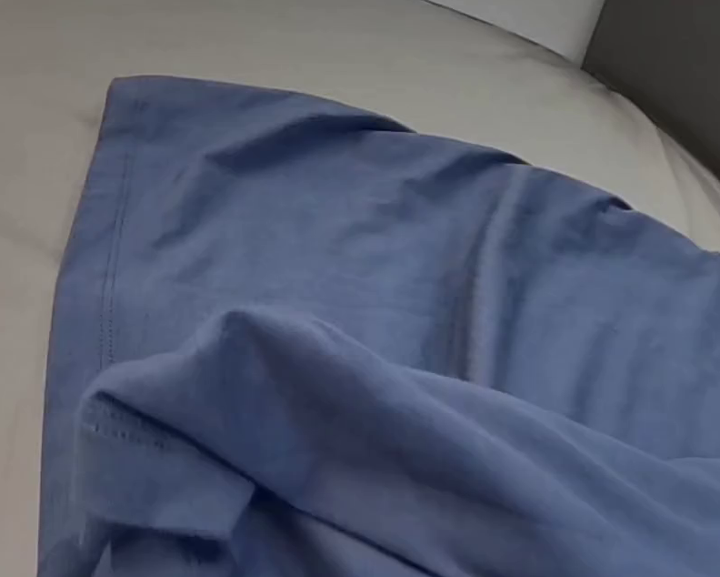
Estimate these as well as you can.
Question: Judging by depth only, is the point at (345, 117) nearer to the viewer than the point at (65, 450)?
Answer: no

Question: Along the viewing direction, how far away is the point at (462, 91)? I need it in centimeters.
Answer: 50.5

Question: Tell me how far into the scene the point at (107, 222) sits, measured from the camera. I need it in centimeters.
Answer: 18.5

